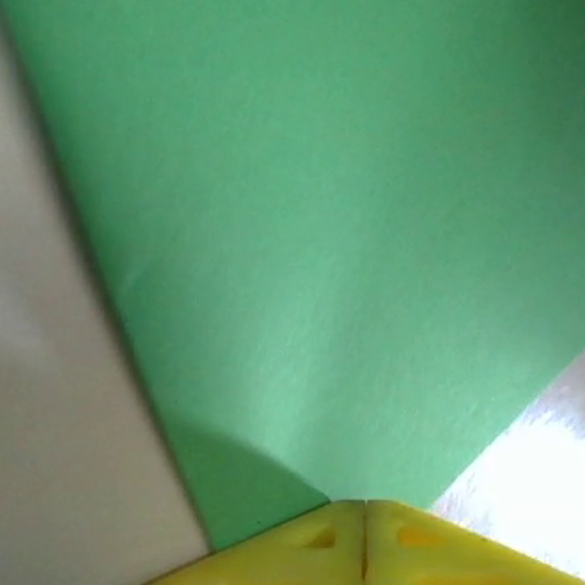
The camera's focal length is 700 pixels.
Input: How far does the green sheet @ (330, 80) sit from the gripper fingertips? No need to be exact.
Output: I'd put it at 6cm.
